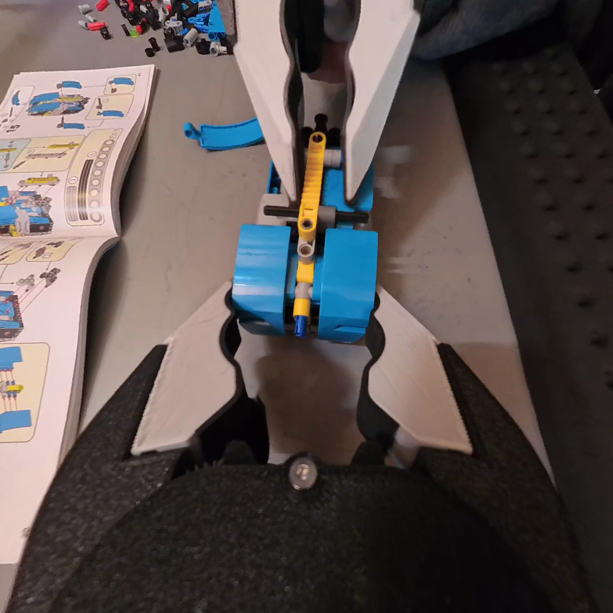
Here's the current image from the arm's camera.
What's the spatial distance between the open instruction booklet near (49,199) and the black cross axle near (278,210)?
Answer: ~17.7 cm
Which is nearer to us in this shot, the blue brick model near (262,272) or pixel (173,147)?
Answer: Should be the blue brick model near (262,272).
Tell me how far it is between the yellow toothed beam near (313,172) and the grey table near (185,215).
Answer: The distance is about 11.6 cm.
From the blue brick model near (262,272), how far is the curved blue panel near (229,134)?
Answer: They're about 16.5 cm apart.
